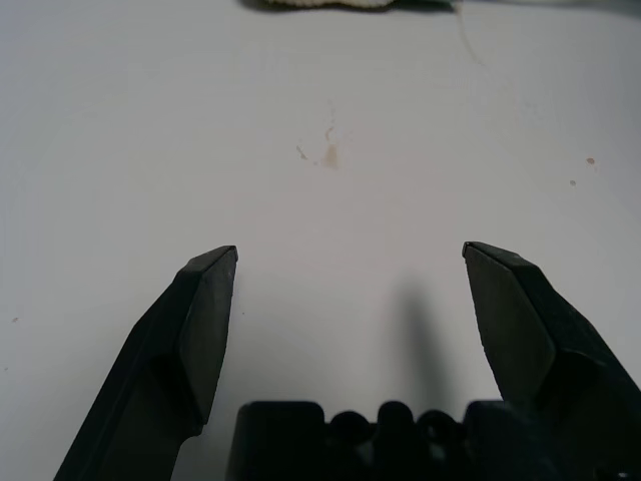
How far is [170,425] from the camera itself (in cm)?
8.1

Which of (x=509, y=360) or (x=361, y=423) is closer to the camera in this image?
(x=361, y=423)

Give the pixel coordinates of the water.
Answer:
(331, 154)

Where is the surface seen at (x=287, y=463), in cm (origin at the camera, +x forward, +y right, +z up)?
(6.0, -0.5, -3.4)

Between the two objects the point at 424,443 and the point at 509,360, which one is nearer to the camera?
the point at 424,443

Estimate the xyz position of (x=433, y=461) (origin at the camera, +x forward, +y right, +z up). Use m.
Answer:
(0.061, 0.018, -0.034)

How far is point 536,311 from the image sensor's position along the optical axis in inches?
3.42

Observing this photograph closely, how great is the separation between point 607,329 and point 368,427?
157mm

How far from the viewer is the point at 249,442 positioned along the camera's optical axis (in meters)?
0.064

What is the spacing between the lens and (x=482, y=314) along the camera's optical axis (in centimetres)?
11.4

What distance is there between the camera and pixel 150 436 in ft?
0.241

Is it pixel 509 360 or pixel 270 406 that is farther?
pixel 509 360

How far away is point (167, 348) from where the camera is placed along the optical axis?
76 millimetres

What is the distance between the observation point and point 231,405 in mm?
148

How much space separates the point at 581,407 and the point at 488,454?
0.031 metres

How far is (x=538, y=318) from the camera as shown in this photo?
0.280 feet

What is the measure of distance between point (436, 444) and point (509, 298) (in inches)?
1.90

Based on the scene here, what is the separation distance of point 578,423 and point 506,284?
3.4 centimetres
